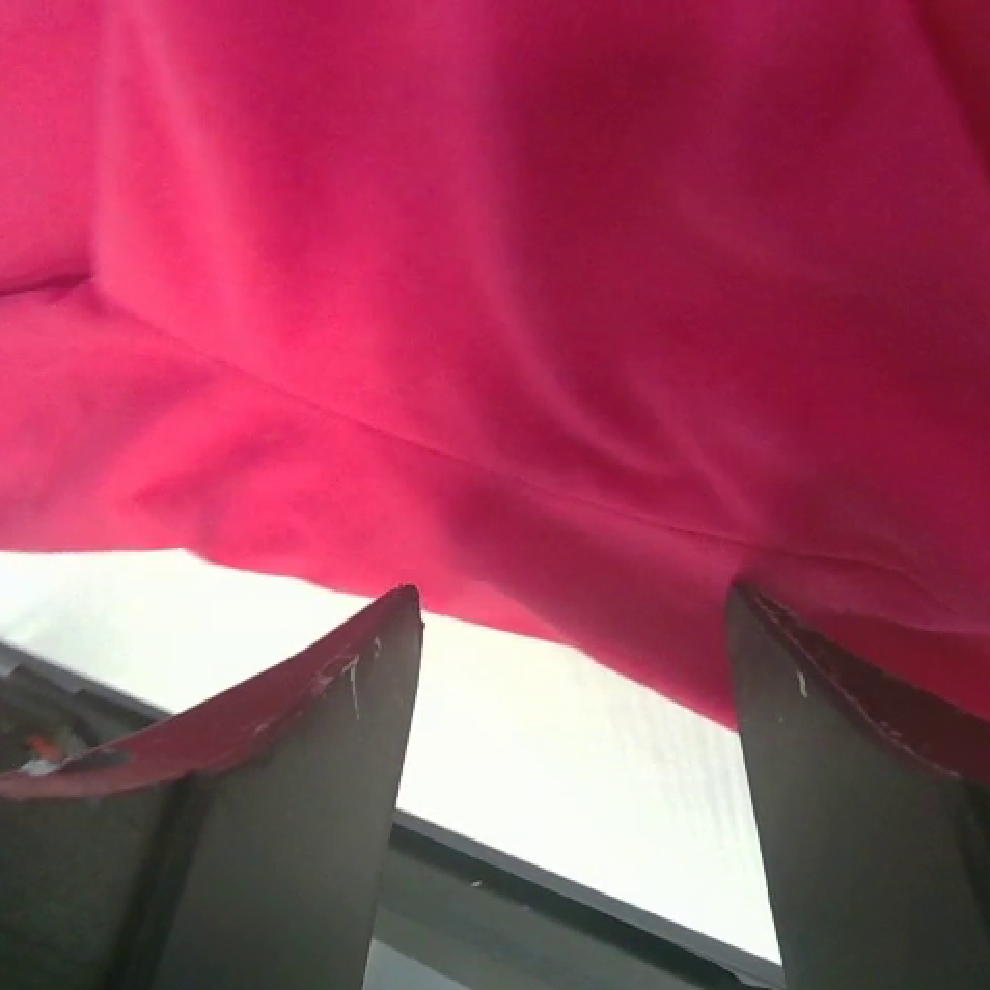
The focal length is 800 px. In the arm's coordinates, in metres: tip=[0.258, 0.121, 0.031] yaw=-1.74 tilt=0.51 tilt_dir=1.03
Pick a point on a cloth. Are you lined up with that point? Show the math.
Cloth: at (565, 316)
Where the gripper would land: (606, 555)
Error right in the picture ~ -0.008 m
Error up in the picture ~ 0.050 m
Picture right, in the arm's axes = (cos(yaw), sin(yaw)) = (cos(-1.74), sin(-1.74)) = (-0.168, -0.986)
Picture up, in the arm's axes = (-sin(yaw), cos(yaw)) = (0.986, -0.168)
Move = error right * picture right + error up * picture up = -0.008 * (-0.168, -0.986) + 0.050 * (0.986, -0.168) = (0.051, -0.001) m
New position = tip + move = (0.258, 0.121) + (0.051, -0.001) = (0.309, 0.120) m
Length of the move = sqrt(0.051**2 + (-0.001)**2) = 0.051 m
Lined up (within 0.02 m)? 0.051 >= 0.02, so no
